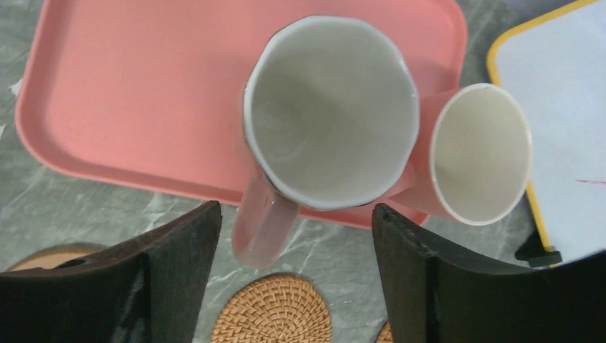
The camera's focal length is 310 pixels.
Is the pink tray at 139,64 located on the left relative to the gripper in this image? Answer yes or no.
Yes.
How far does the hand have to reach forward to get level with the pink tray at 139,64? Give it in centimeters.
10.0 centimeters.
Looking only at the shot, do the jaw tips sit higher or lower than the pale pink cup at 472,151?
Lower.
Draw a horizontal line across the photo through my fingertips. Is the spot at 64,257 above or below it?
Below.
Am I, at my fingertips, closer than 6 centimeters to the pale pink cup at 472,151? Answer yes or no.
No.
